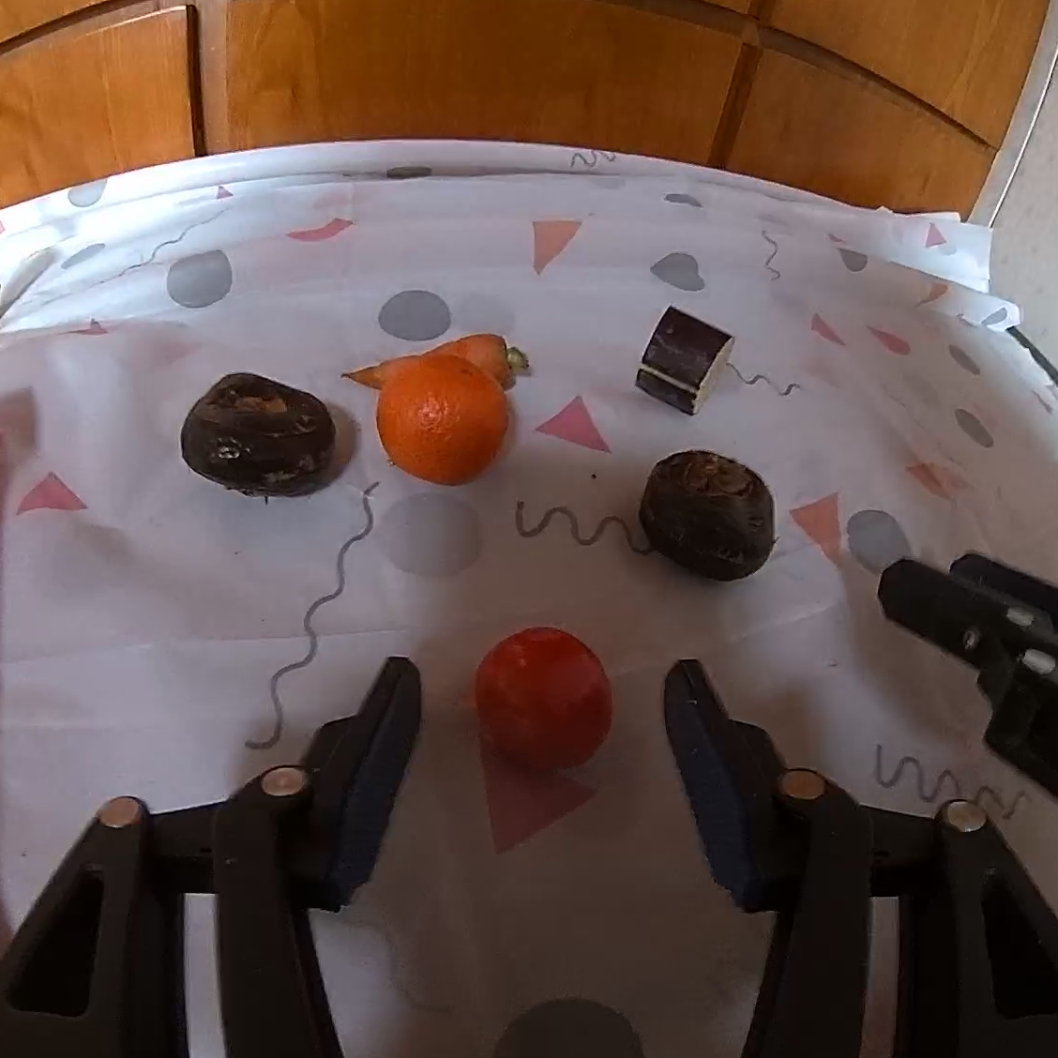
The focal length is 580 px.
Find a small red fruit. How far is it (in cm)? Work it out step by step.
Position in the image: (543, 695)
Edges: (476, 715), (611, 688)
Size in pixels = √((611 − 476)² + (715 − 688)²) = 138 px
Physical size ≈ 2.9 cm
Distance = focal length × physical size / size in pixels = 580 × 2.9 / 138 = 12.2 cm
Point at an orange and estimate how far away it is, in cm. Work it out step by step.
Position in the image: (443, 420)
Edges: (377, 397), (506, 439)
Size in pixels = √((506 − 377)² + (439 − 397)²) = 136 px
Physical size ≈ 3.9 cm
Distance = focal length × physical size / size in pixels = 580 × 3.9 / 136 = 16.6 cm
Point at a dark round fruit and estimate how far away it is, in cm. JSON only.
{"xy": [707, 513], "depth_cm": 15.6}
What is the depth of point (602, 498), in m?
0.18
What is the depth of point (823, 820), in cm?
6.5
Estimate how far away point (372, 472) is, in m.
0.17
